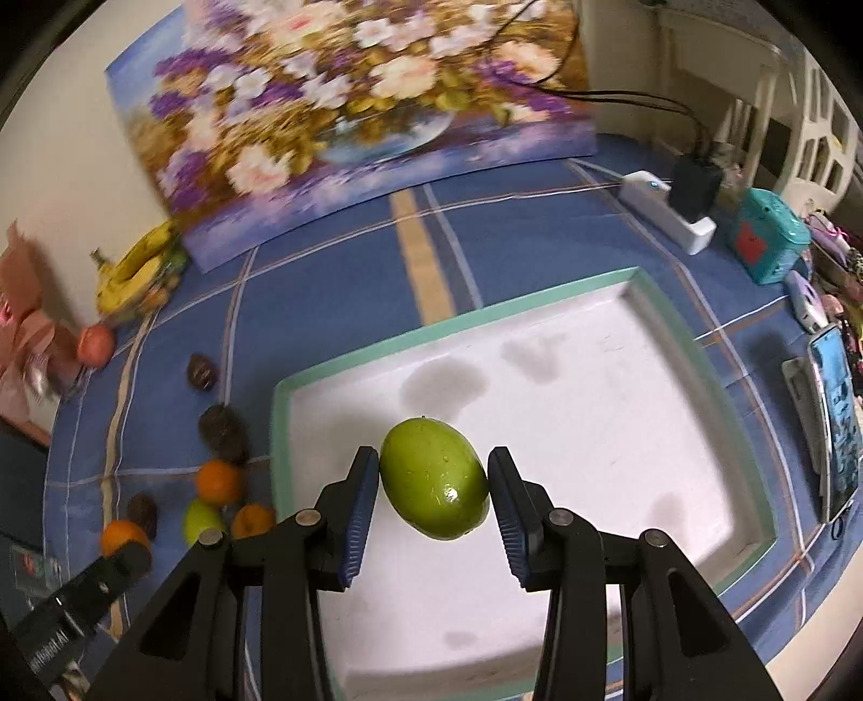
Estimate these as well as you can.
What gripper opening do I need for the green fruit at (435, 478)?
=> ~3.6 cm.
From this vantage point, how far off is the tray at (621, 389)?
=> ~19.4 cm.
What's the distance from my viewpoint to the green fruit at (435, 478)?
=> ~10.3 cm.
